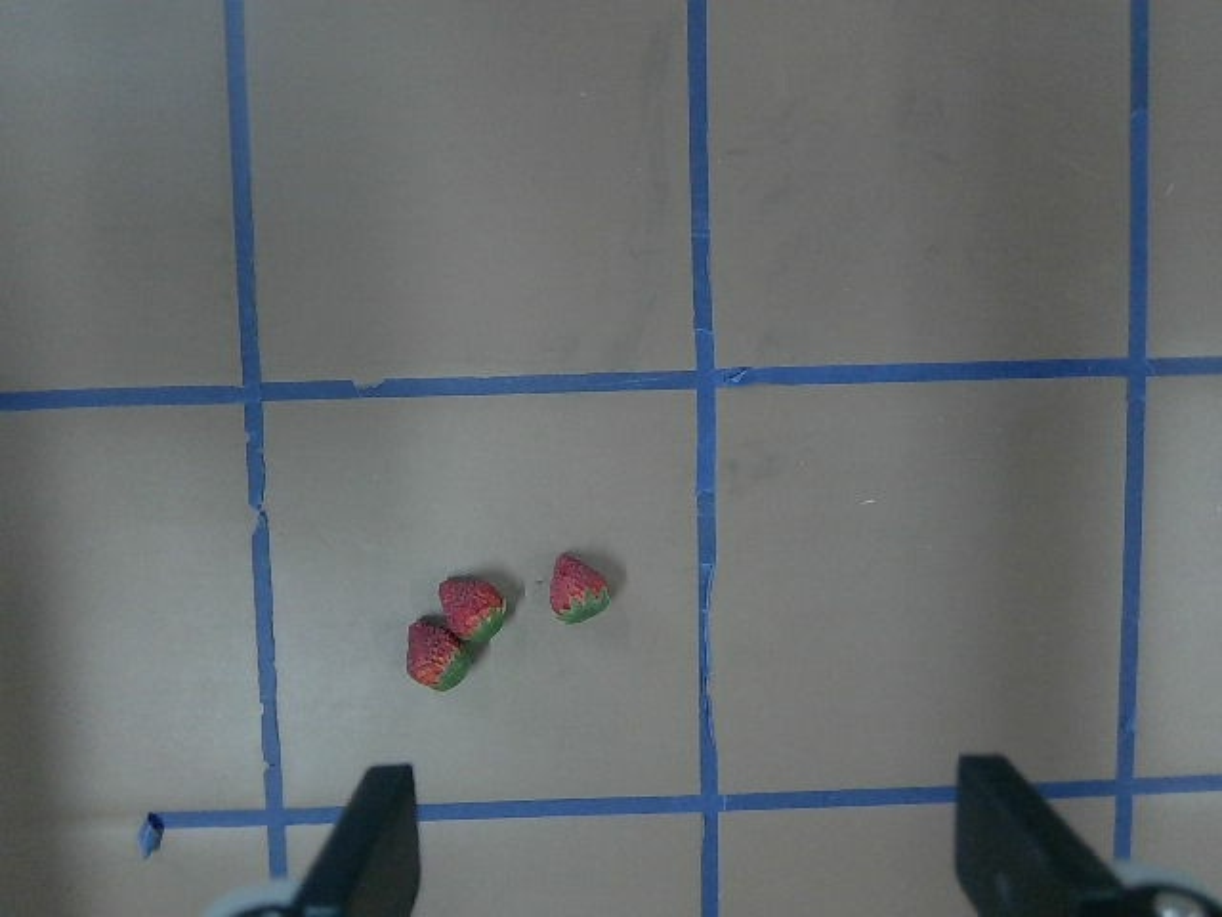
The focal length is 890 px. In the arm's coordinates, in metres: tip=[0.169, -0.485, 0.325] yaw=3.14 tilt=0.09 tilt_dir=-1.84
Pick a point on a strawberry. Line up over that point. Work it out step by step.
Strawberry: at (579, 587)
Where the gripper would land: (628, 556)
Gap right in the picture ≈ -0.027 m
Gap up in the picture ≈ -0.012 m
Picture right, in the arm's axes = (cos(yaw), sin(yaw)) = (cos(3.14), sin(3.14)) = (-1.000, 0.002)
Picture up, in the arm's axes = (-sin(yaw), cos(yaw)) = (-0.002, -1.000)
Move = gap right × picture right + gap up × picture up = -0.027 × (-1.000, 0.002) + (-0.012) × (-0.002, -1.000) = (0.027, 0.012) m
New position = tip + move = (0.169, -0.485) + (0.027, 0.012) = (0.196, -0.473) m
Distance to move = √(0.027² + 0.012²) = 0.030 m
Already lined up (within 0.02 m)? 0.030 ≥ 0.02, so no
